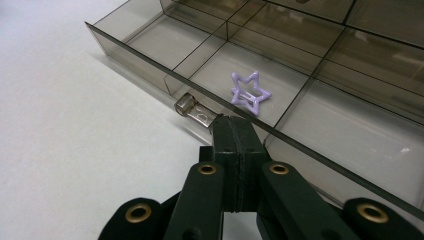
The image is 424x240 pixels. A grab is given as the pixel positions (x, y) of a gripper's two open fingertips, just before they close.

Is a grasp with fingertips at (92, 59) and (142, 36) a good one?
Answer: No

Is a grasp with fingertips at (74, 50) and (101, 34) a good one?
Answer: No

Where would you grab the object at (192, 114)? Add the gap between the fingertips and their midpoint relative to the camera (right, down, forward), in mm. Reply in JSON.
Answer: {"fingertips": [[125, 91], [181, 72]], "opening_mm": 40, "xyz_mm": [-39, -26, 149]}

